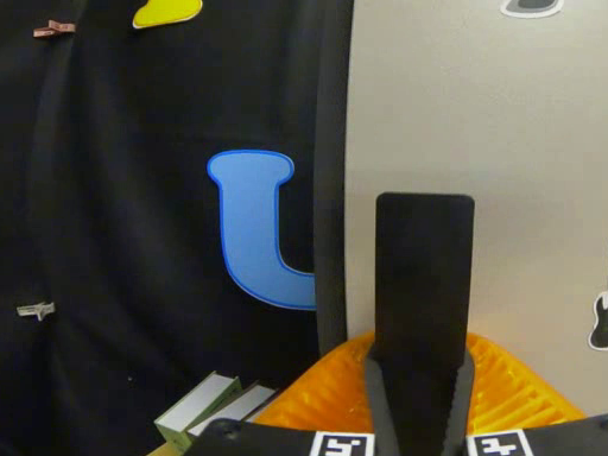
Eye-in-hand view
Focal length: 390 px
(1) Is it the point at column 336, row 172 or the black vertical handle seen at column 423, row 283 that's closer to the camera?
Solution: The black vertical handle seen at column 423, row 283.
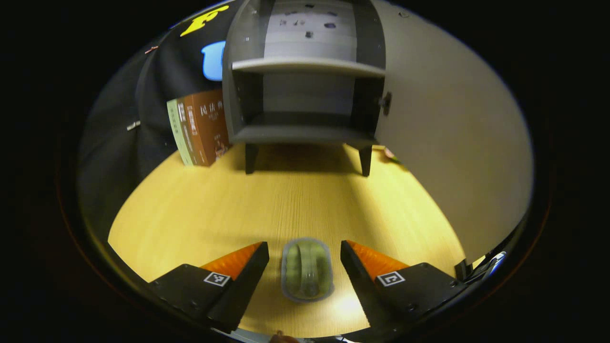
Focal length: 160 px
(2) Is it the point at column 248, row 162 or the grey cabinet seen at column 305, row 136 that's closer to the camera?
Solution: The grey cabinet seen at column 305, row 136.
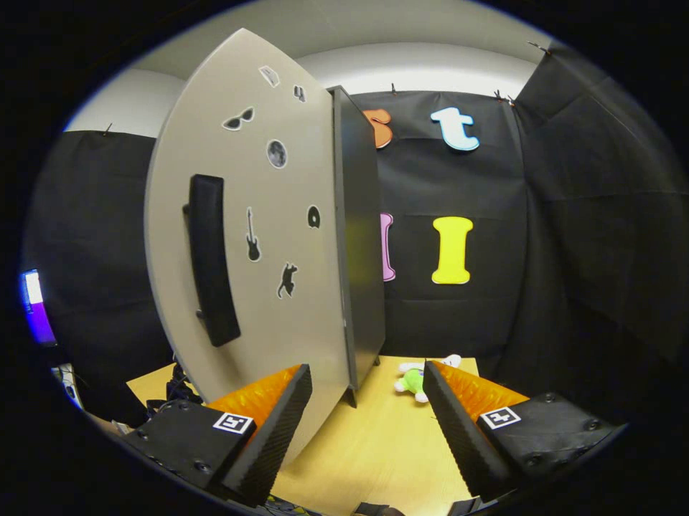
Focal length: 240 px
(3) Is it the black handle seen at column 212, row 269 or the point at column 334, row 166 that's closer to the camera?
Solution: The black handle seen at column 212, row 269.
